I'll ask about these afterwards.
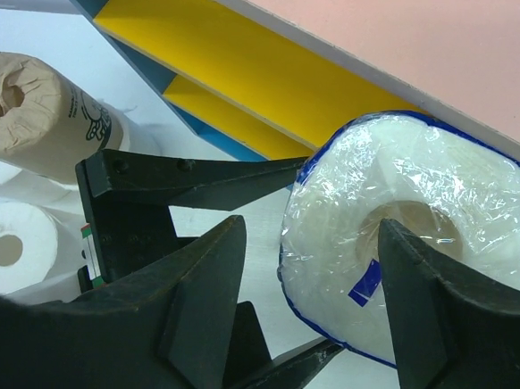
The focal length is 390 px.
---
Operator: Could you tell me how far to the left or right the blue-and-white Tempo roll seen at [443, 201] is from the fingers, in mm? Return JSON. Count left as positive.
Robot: {"left_mm": -48}
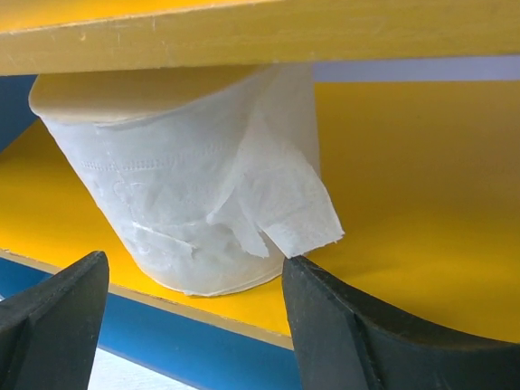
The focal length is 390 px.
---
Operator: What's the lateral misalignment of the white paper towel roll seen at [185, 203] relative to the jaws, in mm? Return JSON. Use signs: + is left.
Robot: {"left_mm": 3}
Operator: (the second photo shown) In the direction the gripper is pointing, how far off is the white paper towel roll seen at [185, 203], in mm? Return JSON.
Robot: {"result_mm": 9}
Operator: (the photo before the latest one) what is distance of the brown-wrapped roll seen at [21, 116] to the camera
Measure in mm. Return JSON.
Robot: {"result_mm": 339}
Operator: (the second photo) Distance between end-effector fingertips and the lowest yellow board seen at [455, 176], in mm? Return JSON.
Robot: {"result_mm": 143}
